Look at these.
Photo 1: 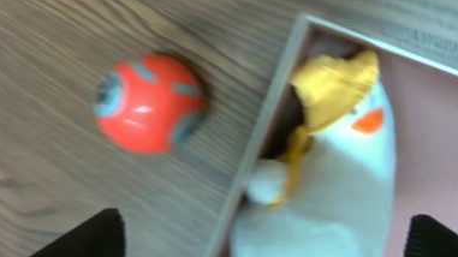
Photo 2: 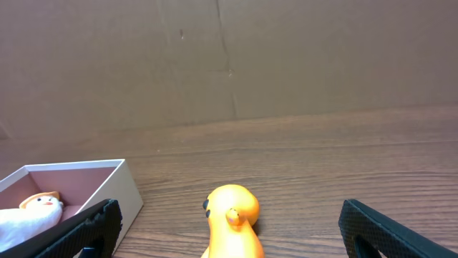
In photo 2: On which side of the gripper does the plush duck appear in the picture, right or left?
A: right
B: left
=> B: left
